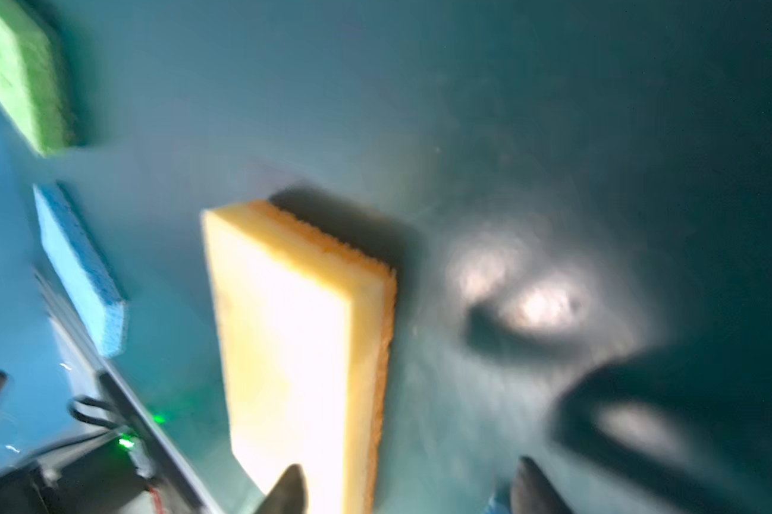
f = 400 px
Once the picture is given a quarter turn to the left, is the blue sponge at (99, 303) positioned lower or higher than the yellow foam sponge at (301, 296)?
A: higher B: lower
B

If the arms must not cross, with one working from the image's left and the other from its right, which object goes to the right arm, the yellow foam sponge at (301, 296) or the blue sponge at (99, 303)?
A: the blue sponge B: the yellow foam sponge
B

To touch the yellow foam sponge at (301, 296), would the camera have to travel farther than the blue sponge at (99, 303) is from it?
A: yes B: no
B

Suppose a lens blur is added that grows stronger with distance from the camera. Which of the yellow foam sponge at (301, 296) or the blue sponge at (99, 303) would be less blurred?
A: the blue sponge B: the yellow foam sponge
B

